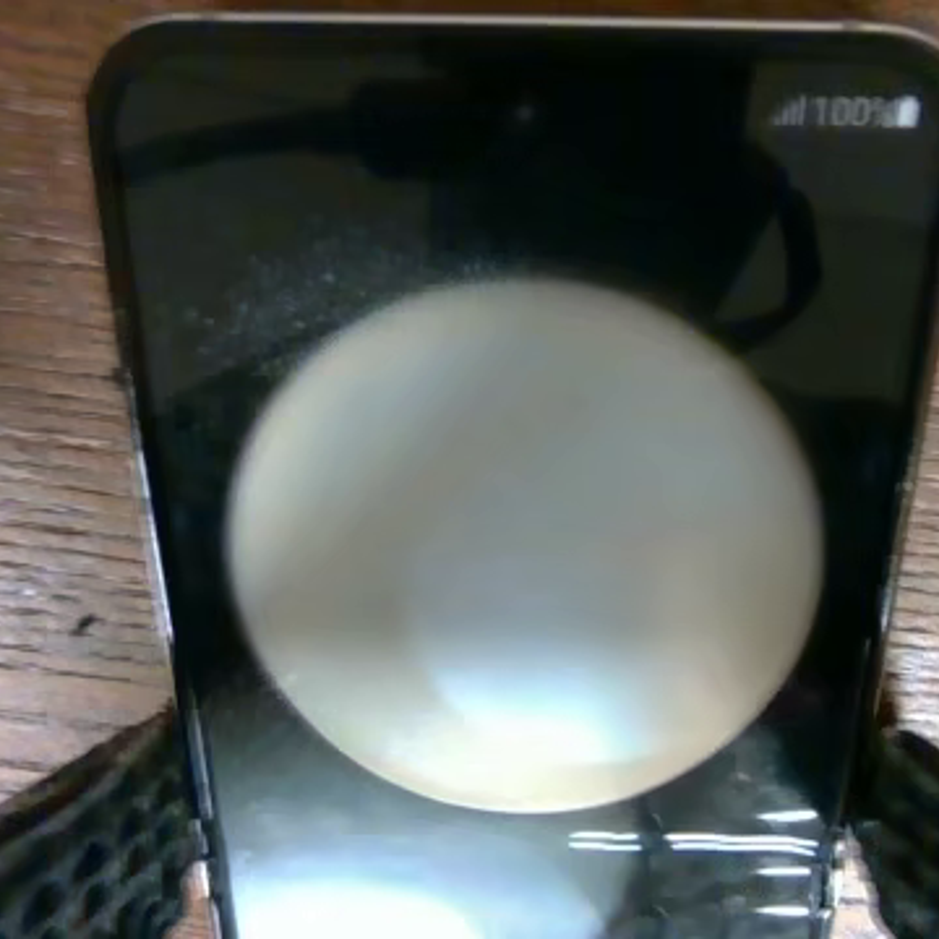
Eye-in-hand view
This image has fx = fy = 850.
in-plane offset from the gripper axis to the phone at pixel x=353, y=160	Left by 16mm / up by 64mm.
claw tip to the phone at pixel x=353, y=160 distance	67mm.
